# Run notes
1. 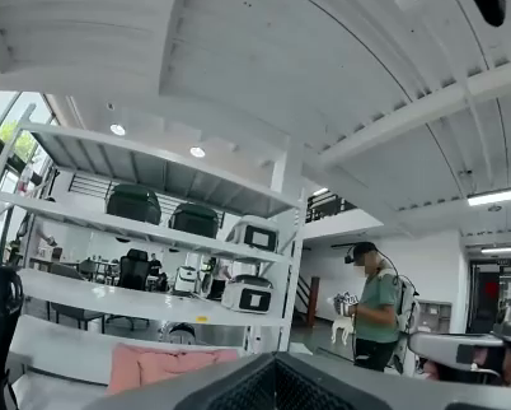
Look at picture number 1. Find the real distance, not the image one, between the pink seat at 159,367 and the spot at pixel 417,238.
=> ~5.99 meters
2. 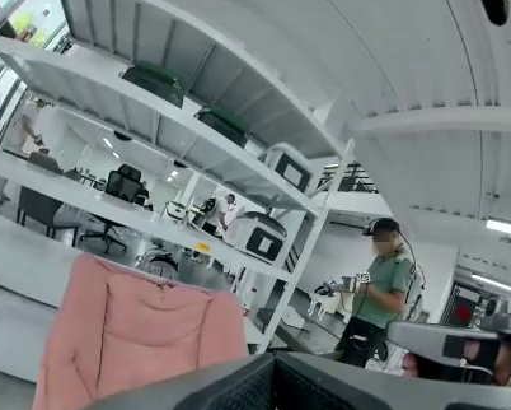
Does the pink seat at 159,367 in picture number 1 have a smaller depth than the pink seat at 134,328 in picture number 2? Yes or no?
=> no
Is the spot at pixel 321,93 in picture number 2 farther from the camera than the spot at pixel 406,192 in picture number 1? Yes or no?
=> no
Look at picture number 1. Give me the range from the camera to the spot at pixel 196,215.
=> ~1.31 meters
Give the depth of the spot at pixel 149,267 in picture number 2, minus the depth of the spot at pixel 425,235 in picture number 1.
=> -2.68 meters
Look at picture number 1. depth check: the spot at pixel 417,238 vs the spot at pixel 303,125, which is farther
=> the spot at pixel 417,238
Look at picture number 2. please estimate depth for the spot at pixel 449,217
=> ~2.71 meters
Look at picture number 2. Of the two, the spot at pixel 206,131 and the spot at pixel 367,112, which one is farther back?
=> the spot at pixel 367,112
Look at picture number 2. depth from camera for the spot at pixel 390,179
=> ~2.94 meters
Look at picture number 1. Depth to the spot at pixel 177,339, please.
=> ~1.36 meters
